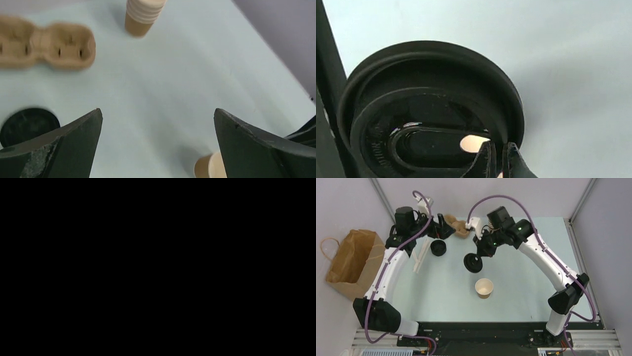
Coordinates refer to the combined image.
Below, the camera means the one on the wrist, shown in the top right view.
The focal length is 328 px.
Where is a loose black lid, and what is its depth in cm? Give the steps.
Location: (432, 116)
Endpoints: (354, 155), (500, 68)
Apparent size = sqrt((500 - 354)**2 + (155 - 68)**2) = 170 px
Actual size ~ 8.4 cm
Depth = focal length * actual size / apparent size = 328 * 8.4 / 170 = 16.2 cm
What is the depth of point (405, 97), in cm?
14.6
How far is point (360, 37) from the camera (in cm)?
42.9
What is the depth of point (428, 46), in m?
0.14
